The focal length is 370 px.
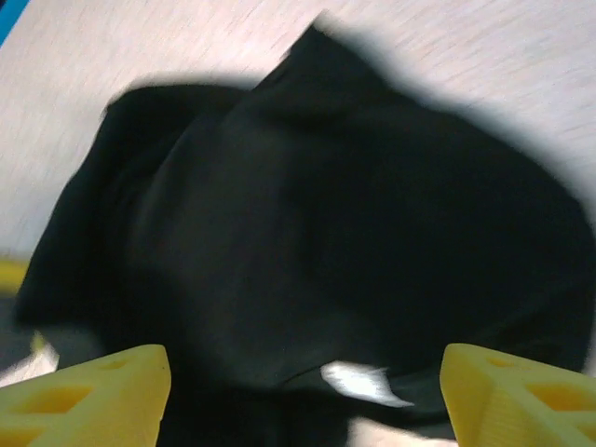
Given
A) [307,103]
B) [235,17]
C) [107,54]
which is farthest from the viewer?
[107,54]

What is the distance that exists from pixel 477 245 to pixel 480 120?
9.7 centimetres

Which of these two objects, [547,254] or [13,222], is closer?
[547,254]

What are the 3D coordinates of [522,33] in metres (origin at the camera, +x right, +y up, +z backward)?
(0.150, 0.130, -0.242)

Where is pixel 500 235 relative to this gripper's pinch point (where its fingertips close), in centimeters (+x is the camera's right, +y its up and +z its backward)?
(10.3, 3.0, -9.5)

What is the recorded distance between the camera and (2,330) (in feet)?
0.632

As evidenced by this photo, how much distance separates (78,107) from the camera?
0.381 m

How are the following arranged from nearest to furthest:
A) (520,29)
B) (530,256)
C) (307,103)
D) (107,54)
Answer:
(530,256) < (307,103) < (520,29) < (107,54)

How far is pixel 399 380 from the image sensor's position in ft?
0.542

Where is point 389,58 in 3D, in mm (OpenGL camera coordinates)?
(67, 126, -271)

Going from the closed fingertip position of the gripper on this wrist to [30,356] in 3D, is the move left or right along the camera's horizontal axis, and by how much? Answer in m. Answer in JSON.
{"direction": "left", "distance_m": 0.153}

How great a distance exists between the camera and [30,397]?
2.65 inches

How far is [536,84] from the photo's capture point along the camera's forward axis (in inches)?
9.04

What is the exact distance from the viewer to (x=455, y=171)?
200 mm

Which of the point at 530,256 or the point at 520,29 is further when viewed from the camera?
the point at 520,29

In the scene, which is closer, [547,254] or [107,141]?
[547,254]

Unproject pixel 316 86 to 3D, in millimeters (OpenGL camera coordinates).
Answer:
(10, 87, -226)

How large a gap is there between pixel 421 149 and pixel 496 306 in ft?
0.300

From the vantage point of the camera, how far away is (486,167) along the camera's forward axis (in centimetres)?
20.3

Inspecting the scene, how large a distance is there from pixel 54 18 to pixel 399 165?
493 millimetres

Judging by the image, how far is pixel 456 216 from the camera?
0.190m

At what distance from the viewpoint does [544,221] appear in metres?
0.193

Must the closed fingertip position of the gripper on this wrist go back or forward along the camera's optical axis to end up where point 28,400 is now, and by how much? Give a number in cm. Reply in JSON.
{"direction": "back", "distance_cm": 2.6}

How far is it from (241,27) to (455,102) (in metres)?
0.208

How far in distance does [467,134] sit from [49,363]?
352 millimetres

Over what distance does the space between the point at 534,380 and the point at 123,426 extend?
8.2cm

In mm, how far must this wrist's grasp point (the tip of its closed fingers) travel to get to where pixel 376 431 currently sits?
137
